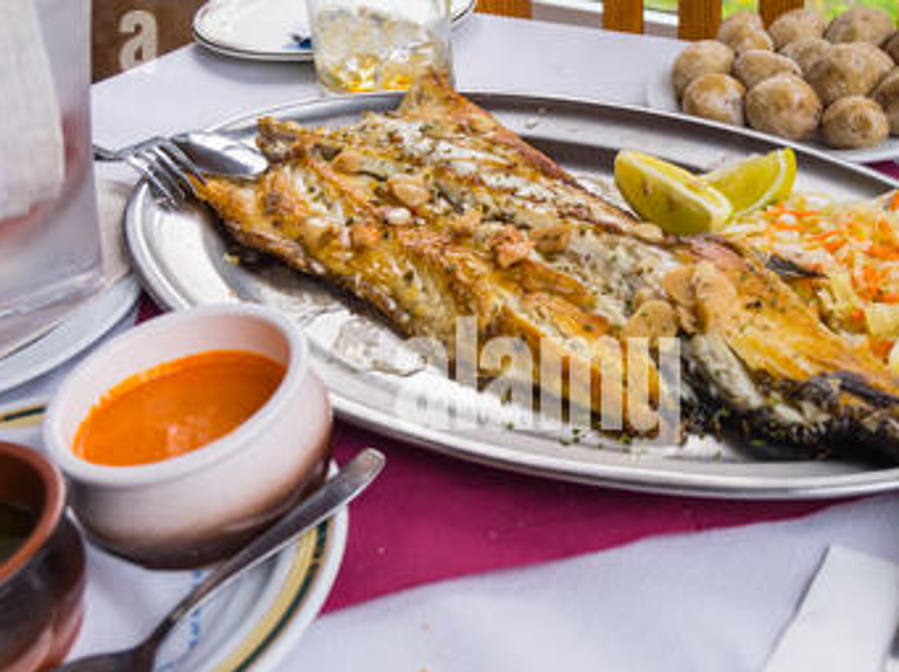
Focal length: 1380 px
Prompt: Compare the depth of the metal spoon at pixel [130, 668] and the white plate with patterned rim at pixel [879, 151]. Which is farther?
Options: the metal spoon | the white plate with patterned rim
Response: the white plate with patterned rim

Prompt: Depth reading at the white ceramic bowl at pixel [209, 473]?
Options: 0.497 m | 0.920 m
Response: 0.497 m

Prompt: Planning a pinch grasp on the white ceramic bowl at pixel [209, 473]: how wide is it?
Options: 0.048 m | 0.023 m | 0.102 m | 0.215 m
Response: 0.102 m

